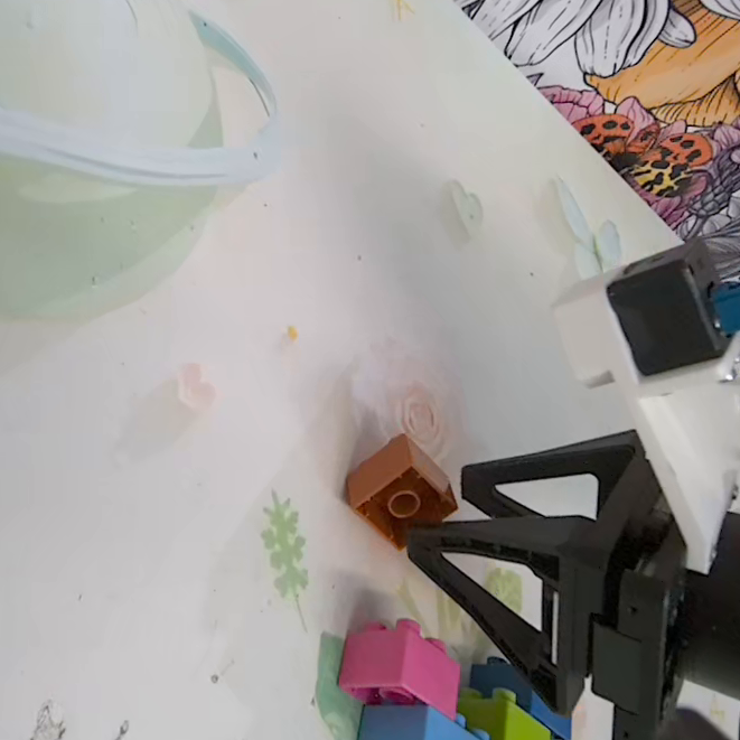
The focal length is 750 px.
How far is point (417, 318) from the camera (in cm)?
39.1
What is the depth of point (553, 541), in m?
0.274
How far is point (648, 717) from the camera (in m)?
0.253
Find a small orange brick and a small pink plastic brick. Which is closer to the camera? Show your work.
Small orange brick: at (395, 485), depth ~ 31.4 cm
Small pink plastic brick: at (395, 667), depth ~ 27.0 cm
Depths: 27.0 < 31.4
Answer: small pink plastic brick
